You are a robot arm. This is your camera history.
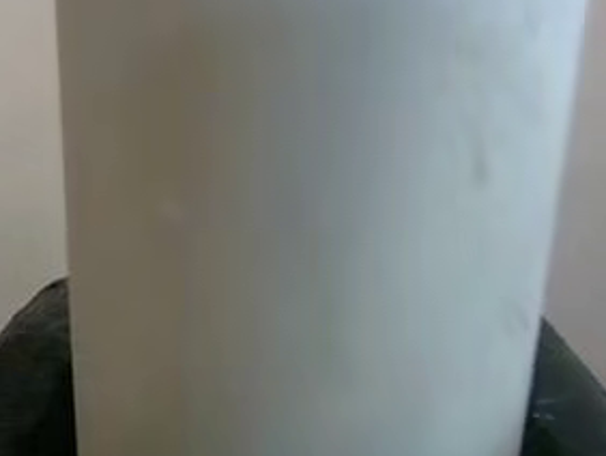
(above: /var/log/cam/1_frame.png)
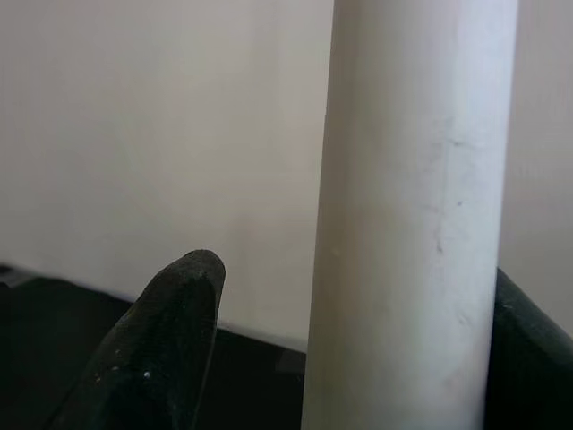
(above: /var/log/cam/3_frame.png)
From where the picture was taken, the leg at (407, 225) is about 6.0 centimeters away.
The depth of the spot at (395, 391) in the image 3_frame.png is 6.1 centimeters.
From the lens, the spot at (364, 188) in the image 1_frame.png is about 5.4 centimeters away.
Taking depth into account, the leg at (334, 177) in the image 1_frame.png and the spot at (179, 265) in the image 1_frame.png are 1.1 centimeters apart.
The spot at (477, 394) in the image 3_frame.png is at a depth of 6.6 centimeters.
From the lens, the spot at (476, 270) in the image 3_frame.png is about 6.3 centimeters away.
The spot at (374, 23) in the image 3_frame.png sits 6.2 centimeters from the camera.
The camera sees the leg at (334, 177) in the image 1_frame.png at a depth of 5.3 centimeters.
